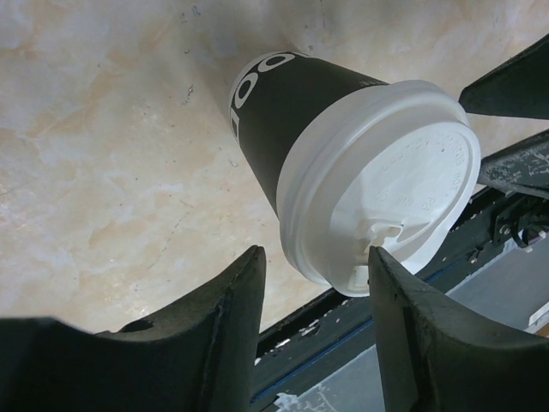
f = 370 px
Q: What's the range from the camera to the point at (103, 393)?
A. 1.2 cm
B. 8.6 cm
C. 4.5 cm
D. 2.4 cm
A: C
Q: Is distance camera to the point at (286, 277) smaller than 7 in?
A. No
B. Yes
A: A
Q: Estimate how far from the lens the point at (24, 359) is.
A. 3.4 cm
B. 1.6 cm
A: A
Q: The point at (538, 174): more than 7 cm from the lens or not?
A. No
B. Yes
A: B
